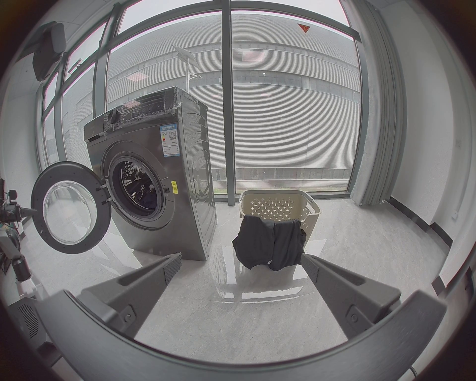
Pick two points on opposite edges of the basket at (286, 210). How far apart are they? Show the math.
Actual size ≈ 40.6 cm
Opposite edges: (242, 192), (316, 223)
Apparent size = √((316 − 242)² + (223 − 192)²) = 80 px
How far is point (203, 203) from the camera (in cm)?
65.2
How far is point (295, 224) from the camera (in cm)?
50.1
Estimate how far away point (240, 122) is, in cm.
104.6
